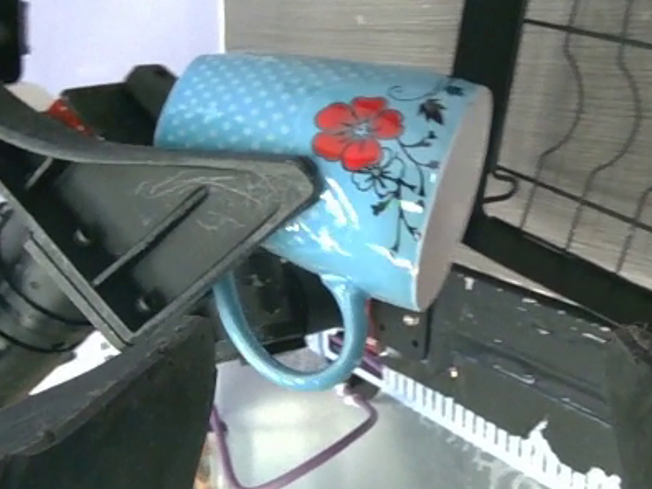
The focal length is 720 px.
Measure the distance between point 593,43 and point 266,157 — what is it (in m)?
0.235

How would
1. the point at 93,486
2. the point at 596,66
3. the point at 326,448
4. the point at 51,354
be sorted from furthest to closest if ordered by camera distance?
the point at 326,448, the point at 596,66, the point at 51,354, the point at 93,486

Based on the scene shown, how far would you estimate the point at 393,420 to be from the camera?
0.605m

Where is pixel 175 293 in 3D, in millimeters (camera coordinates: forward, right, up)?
(243, -48, -16)

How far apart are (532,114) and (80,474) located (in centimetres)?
36.9

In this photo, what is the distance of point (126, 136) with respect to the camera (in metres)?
0.300

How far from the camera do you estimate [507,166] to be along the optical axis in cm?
43.5

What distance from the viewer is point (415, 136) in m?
0.217

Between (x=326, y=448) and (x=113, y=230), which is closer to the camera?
(x=113, y=230)

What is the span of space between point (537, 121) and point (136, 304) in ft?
0.878

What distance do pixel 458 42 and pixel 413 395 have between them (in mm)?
301

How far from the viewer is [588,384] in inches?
17.01

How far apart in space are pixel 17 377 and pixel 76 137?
0.399 ft

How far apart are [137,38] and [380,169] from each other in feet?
2.060

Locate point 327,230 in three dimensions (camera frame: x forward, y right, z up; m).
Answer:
(0.226, 0.001, 0.004)

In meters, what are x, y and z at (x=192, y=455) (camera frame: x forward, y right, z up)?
(0.140, -0.025, -0.040)

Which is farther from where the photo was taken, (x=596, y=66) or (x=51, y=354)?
(x=596, y=66)

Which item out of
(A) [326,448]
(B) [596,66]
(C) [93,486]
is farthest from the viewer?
(A) [326,448]

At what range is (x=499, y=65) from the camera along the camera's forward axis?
0.410m

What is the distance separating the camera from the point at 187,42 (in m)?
0.804

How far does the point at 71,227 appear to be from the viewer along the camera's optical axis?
24.4cm

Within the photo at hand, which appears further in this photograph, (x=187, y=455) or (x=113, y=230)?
(x=113, y=230)

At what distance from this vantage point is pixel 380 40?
1.801ft
